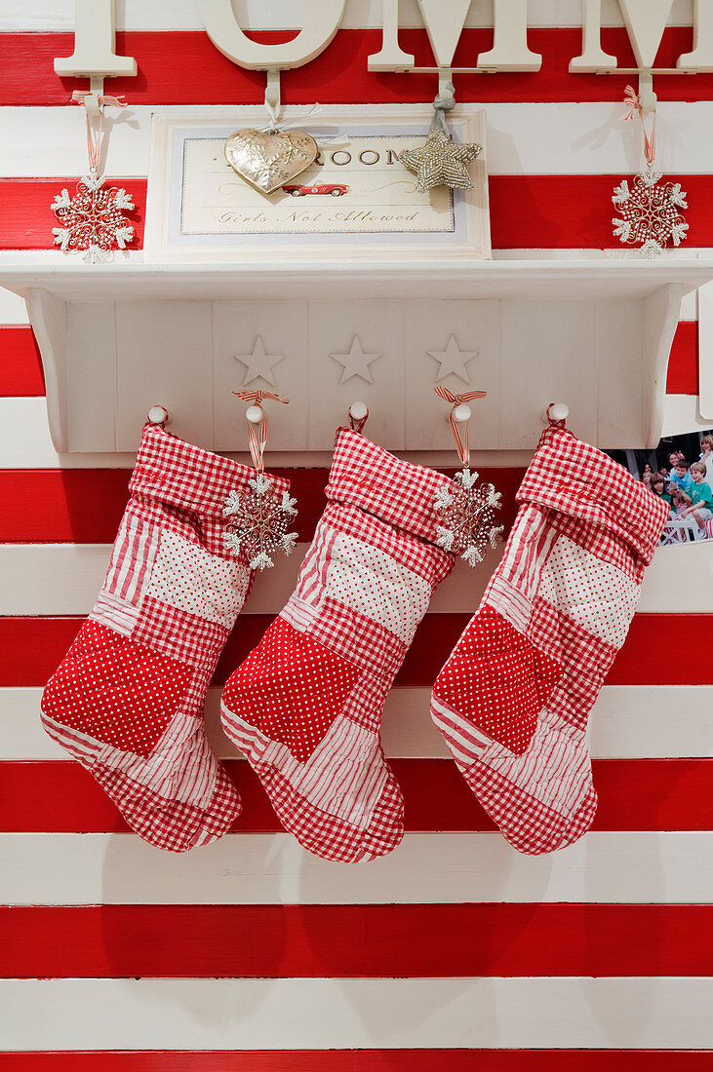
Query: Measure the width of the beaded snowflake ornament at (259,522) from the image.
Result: 6.8 cm, roughly.
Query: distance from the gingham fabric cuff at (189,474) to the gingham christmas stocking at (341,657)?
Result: Estimated: 24.3 cm.
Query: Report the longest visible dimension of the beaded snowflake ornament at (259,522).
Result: 10.1 cm.
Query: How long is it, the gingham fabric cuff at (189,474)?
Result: I'd guess 15.6 cm.
